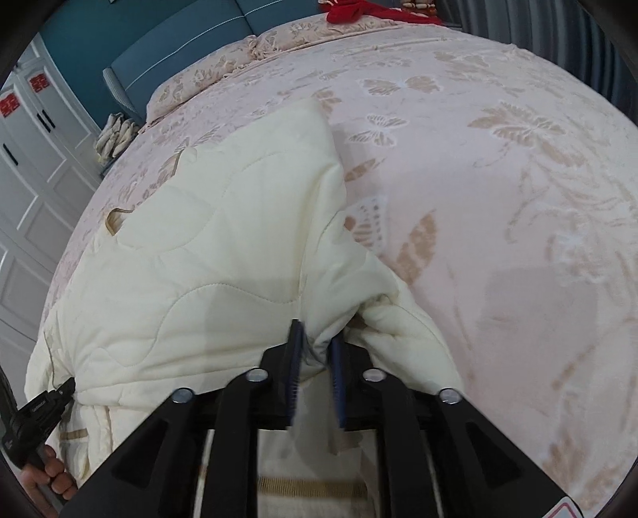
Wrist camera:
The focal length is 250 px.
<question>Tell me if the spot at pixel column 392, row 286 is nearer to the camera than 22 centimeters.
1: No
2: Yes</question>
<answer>2</answer>
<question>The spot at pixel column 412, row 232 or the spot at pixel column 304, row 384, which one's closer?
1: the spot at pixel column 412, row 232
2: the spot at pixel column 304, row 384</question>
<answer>2</answer>
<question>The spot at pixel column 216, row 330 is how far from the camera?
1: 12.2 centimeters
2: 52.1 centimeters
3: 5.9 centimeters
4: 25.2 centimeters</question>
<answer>1</answer>
